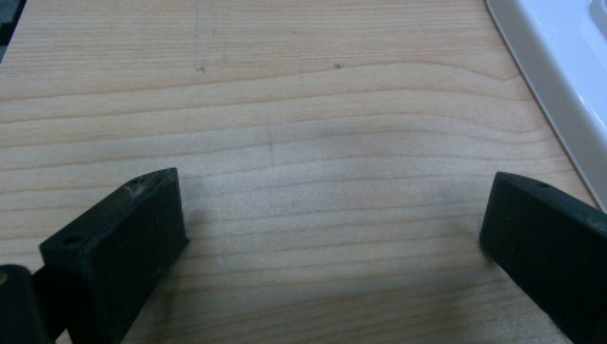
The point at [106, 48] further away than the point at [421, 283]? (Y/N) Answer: Y
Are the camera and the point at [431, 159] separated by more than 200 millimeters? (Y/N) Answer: N
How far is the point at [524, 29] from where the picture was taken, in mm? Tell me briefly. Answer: From the viewpoint of this photo, the point at [524, 29] is 129 millimeters away.
